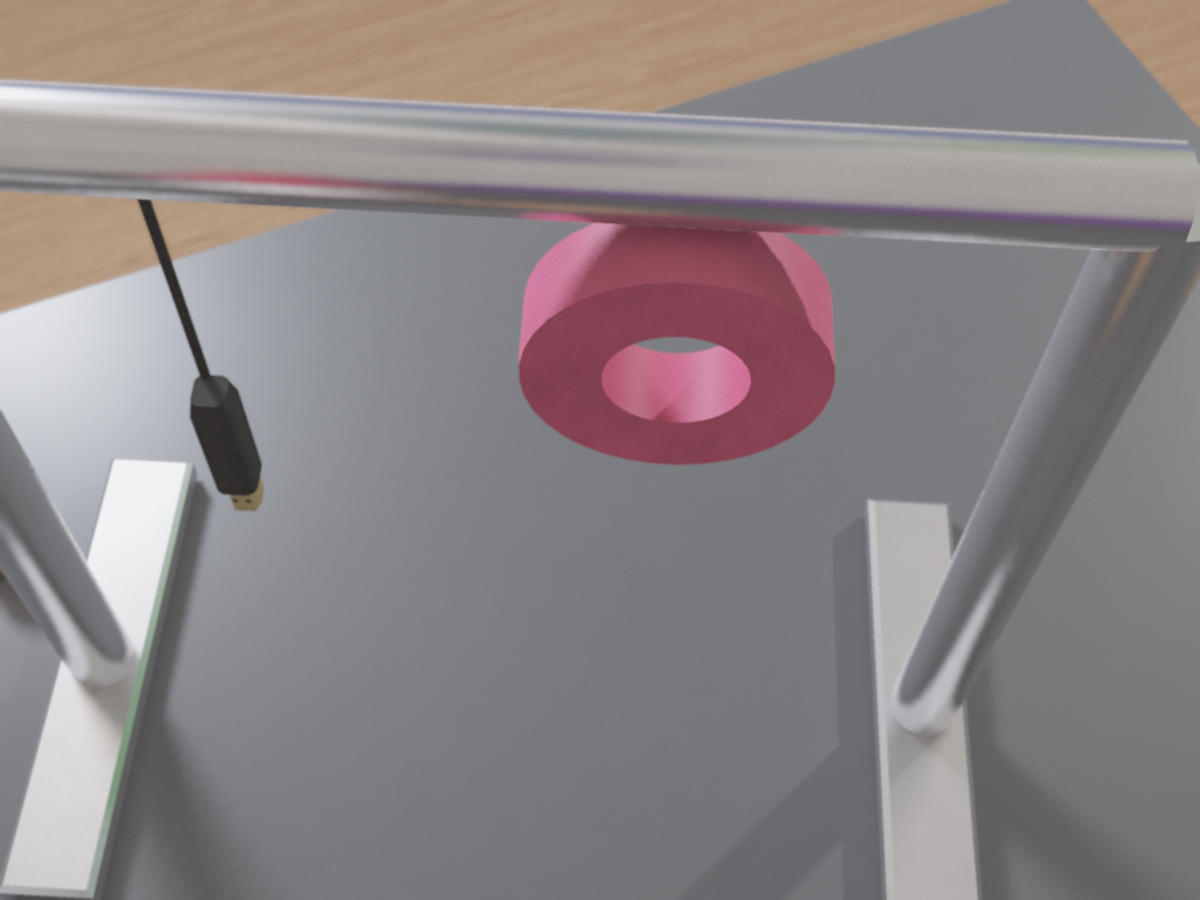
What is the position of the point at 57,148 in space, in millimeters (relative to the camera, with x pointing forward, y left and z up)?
(292, 104, 58)

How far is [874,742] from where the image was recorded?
20.37 inches

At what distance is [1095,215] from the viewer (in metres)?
0.290

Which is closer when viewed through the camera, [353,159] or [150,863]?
[353,159]

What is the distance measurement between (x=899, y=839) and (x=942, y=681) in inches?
2.22

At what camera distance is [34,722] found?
0.516 m

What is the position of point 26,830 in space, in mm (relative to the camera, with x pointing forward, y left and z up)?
(484, 182, -121)

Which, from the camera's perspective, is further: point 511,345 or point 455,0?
point 455,0

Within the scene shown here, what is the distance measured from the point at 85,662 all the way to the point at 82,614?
2.9cm

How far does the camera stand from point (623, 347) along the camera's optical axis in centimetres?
31.8

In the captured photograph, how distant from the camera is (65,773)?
0.494 m

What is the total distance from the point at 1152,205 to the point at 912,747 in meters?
0.259

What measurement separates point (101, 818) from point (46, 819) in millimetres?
17

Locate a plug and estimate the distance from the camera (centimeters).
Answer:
(227, 441), 37.4 centimeters

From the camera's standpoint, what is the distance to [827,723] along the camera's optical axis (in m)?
0.521

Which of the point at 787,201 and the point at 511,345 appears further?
the point at 511,345

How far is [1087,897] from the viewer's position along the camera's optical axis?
1.609ft

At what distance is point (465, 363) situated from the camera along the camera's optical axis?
23.56 inches
